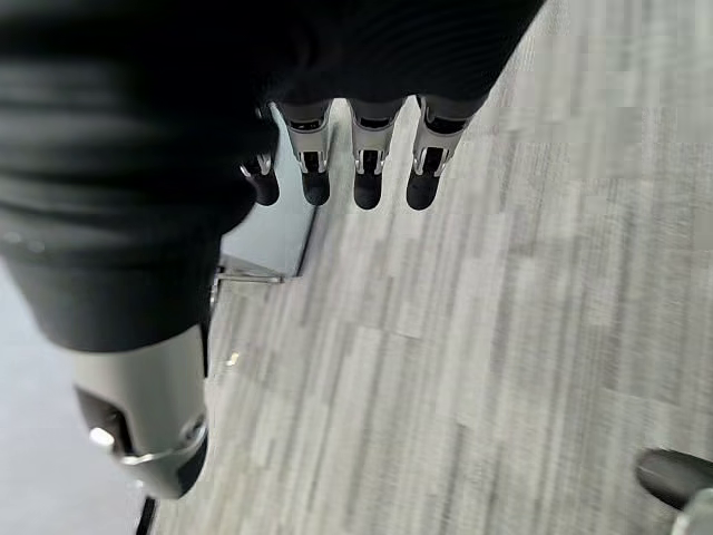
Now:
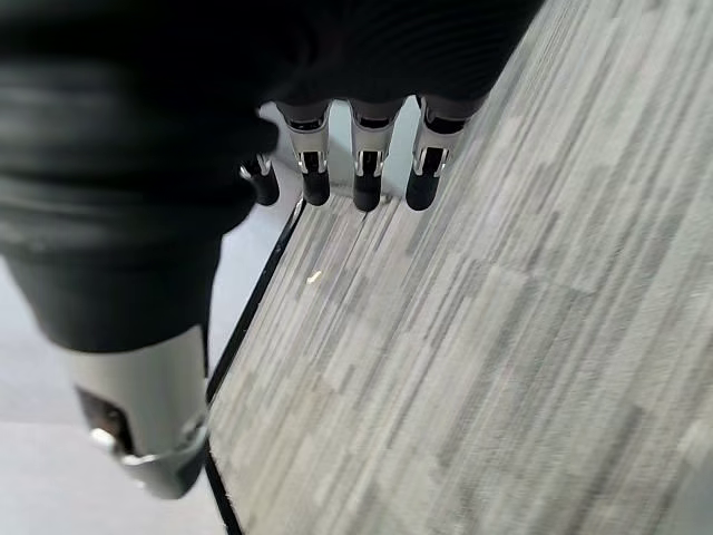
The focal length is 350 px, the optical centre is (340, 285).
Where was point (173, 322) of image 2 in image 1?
on the gripper
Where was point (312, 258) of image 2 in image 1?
[230, 340]
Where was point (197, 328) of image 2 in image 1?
on the gripper
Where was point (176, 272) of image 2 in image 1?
on the gripper
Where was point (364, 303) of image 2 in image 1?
[275, 377]
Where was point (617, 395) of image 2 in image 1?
[449, 417]
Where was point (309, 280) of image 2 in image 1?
[228, 363]
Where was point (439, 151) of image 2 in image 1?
on the gripper
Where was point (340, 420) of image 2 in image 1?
[269, 495]
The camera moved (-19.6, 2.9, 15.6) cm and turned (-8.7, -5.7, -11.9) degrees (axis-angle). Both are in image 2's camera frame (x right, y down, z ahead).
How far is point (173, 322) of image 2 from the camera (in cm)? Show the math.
Match in image 1: it moves with the camera, so can't triangulate
Estimated depth ≈ 7.1 cm
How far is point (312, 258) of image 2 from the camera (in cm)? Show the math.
Match in image 1: (230, 340)
Lens distortion: small
Corrected for the turn = (230, 340) rotated by (8.7, 5.7, 11.9) degrees = (265, 267)
Disparity in x = 265 - 312 = -47 px
Pixels from centre = 265 - 340 = -75 px
Depth = (focal length * move right - pixels from centre * move ahead) / disparity = (350 * (-19.6) - (-75) * 15.6) / (-47) = (-6860 - (-1170)) / (-47) = -5690 / (-47) = 121.1 cm
